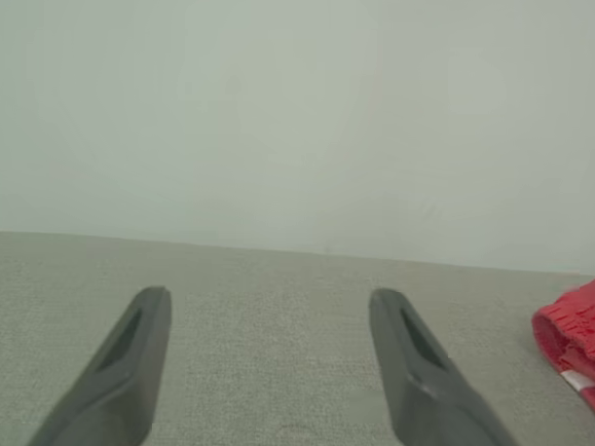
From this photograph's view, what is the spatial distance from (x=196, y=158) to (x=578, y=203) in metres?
0.50

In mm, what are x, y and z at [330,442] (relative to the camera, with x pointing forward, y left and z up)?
(257, -16, -113)

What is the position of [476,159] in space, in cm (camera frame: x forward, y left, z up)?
(66.2, -22.0, 7.8)

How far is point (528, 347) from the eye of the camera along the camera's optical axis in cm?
36.8

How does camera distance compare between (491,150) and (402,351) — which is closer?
(402,351)

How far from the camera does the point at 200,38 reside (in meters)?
0.57

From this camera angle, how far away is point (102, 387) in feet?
0.26

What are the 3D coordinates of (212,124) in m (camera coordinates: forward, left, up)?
(0.604, 0.104, 0.117)

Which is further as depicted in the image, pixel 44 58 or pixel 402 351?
pixel 44 58

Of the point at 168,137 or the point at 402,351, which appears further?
the point at 168,137

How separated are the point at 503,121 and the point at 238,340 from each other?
475mm

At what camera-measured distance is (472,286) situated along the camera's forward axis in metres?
0.46

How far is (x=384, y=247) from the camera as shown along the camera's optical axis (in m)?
0.69

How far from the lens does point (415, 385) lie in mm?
85

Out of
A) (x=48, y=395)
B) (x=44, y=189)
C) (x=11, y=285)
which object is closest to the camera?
(x=48, y=395)

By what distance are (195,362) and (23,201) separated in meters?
0.43

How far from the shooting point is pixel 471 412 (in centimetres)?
7.8

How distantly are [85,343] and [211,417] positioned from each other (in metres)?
0.10

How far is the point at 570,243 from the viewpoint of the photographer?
2.369 feet

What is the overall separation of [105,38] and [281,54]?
19.8 cm

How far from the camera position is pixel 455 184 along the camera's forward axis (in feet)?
2.20

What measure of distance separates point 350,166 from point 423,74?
5.28 inches

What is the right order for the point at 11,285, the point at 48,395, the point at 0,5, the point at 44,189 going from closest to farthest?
the point at 48,395
the point at 11,285
the point at 0,5
the point at 44,189
